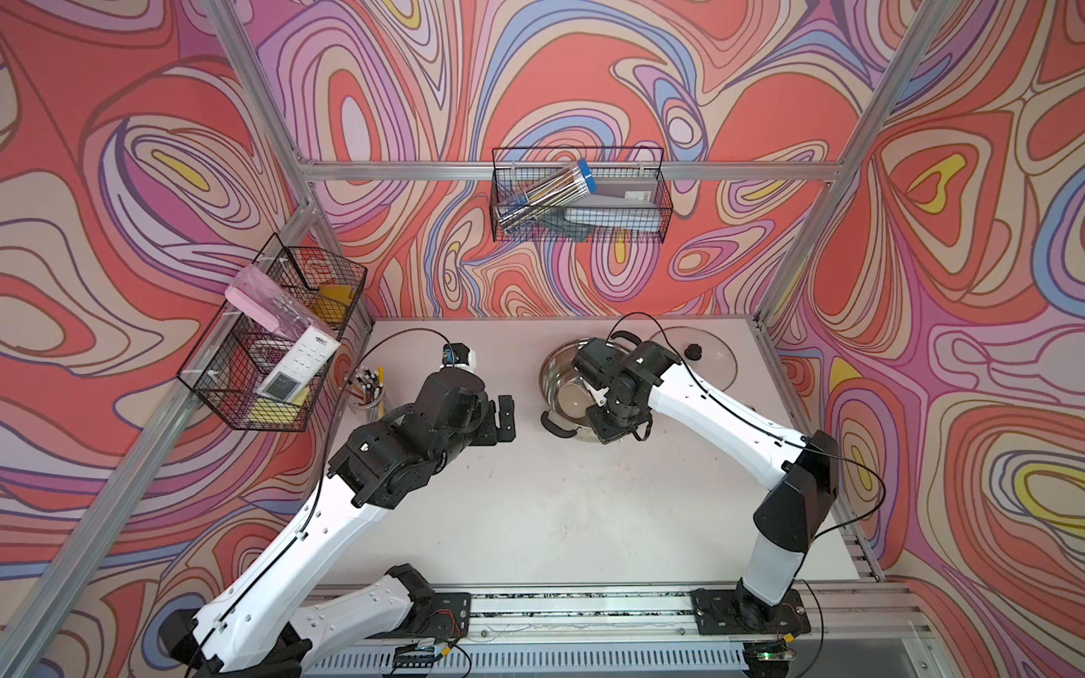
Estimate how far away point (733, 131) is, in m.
0.876
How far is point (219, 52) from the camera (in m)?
0.719
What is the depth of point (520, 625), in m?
0.741
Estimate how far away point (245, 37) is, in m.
0.730
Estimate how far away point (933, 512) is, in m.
0.726
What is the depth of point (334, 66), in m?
0.775
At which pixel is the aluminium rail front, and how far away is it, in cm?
(874, 610), 77.2 cm
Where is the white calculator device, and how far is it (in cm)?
(296, 368), 69.8 cm
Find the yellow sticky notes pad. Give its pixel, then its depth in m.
(270, 411), 0.660 m
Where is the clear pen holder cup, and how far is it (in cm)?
(363, 386), 86.1 cm
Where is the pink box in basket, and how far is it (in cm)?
(264, 298), 72.0 cm
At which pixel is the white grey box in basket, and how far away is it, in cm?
(614, 202), 90.1 cm
